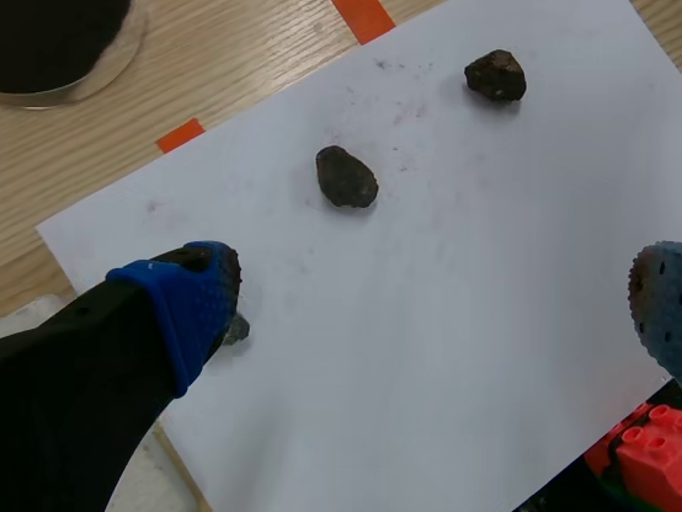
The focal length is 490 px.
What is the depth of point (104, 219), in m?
0.197
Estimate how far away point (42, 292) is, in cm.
19.0
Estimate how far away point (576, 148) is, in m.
0.235
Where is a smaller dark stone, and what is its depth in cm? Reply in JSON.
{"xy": [347, 181], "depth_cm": 19.9}
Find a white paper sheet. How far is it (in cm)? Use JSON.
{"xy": [443, 350], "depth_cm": 21.2}
